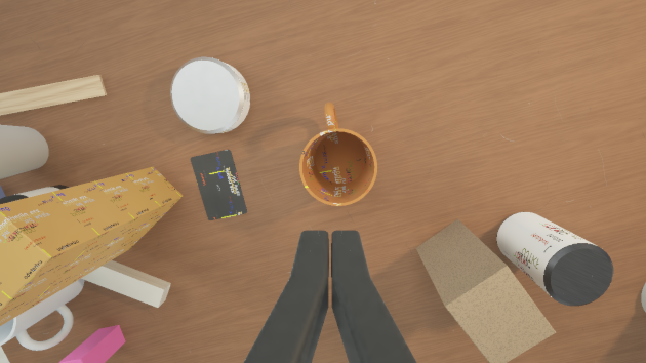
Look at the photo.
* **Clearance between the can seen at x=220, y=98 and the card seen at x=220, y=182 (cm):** 2.2
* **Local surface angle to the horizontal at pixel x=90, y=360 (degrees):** 90
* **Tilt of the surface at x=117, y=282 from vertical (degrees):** 90
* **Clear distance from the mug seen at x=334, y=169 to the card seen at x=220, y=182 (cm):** 10.0
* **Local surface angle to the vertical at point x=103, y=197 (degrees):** 0
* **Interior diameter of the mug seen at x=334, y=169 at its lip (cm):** 7.3
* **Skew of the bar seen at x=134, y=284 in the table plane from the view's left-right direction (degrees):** 22
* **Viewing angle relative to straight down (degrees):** 11
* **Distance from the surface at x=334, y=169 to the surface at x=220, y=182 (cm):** 14.8
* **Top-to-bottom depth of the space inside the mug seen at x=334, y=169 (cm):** 8.5
